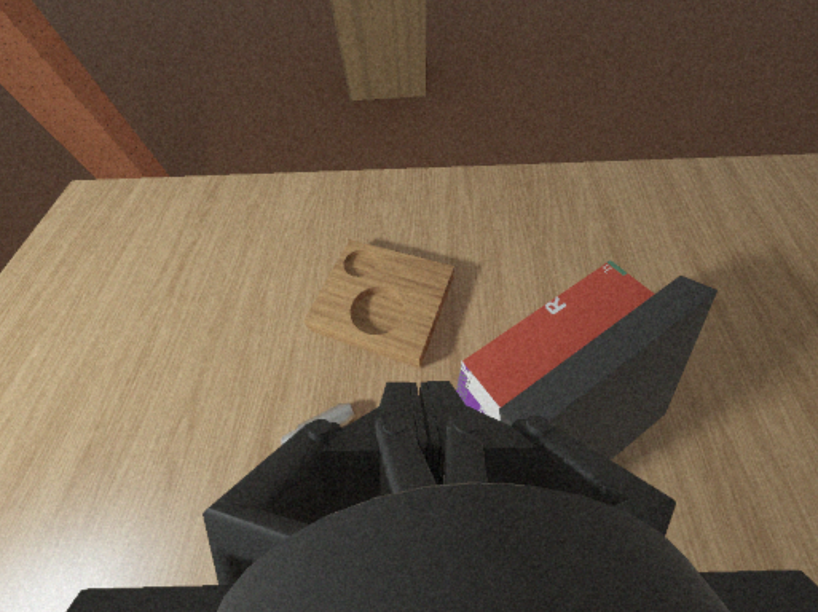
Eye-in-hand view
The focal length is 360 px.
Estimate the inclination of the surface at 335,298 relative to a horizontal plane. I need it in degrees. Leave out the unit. 0
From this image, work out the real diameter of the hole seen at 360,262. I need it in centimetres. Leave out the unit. 3.0
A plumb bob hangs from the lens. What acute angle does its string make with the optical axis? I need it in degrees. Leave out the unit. 29
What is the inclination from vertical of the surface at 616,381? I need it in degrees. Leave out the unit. 20
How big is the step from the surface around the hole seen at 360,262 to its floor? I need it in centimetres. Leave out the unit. 0.6
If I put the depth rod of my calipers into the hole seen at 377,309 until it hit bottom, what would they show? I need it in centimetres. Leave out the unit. 1.0
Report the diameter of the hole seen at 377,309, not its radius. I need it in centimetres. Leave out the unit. 4.5
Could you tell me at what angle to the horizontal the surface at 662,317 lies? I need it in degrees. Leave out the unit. 19
